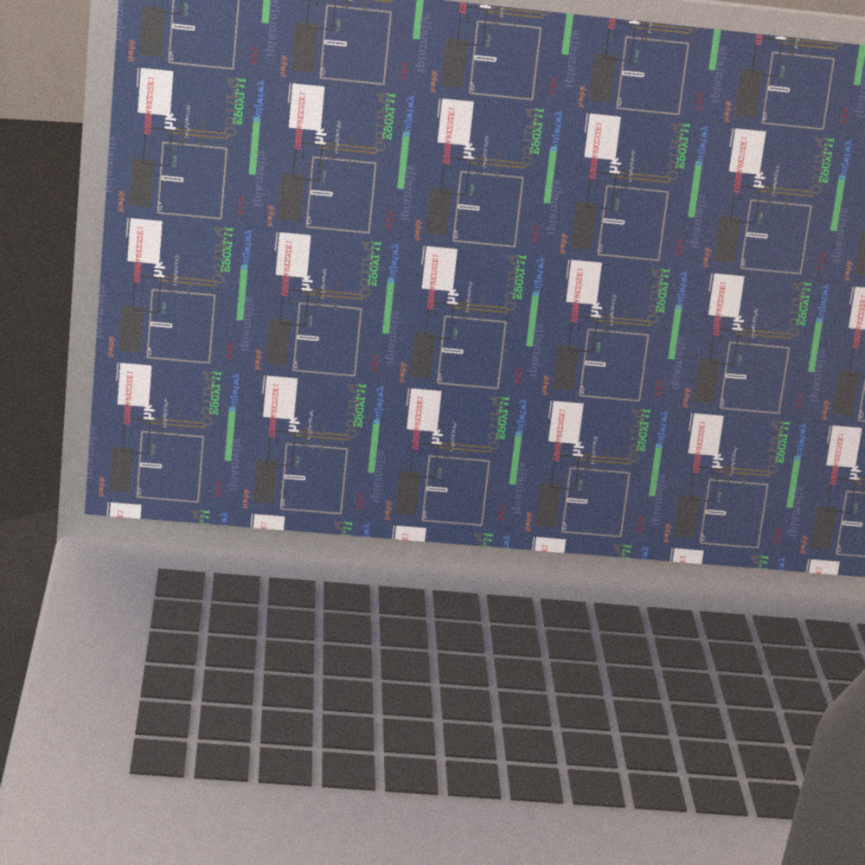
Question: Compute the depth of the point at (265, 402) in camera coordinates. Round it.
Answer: 70 centimetres

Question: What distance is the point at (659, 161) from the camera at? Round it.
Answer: 68 centimetres

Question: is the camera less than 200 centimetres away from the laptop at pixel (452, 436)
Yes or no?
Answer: Yes

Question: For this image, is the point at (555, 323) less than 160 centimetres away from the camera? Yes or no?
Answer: Yes

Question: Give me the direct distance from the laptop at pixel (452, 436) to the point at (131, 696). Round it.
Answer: 15 centimetres

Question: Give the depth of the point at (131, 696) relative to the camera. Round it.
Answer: 63 centimetres

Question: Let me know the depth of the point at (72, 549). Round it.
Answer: 70 centimetres

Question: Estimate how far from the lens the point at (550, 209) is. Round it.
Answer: 69 centimetres

